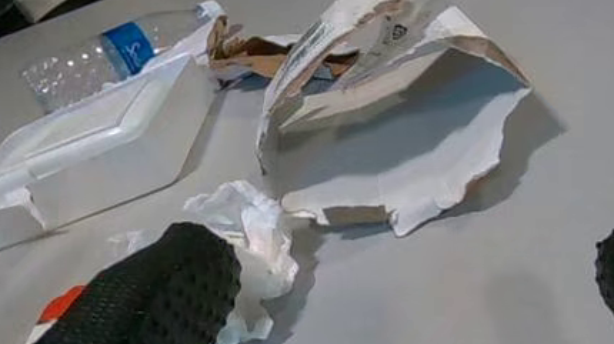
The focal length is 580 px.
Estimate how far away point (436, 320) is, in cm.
18.4
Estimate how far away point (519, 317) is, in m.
0.171
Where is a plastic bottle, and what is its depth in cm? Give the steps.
Position in the image: (72, 76)
Endpoints: (33, 91), (209, 15)
Span in pixels = √((209 − 33)² + (91 − 15)²) = 192 px
True span ≈ 14.0 cm
Distance = focal length × true span ÷ span in pixels = 580 × 14.0 ÷ 192 = 42.3 cm
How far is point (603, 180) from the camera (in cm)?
19.7
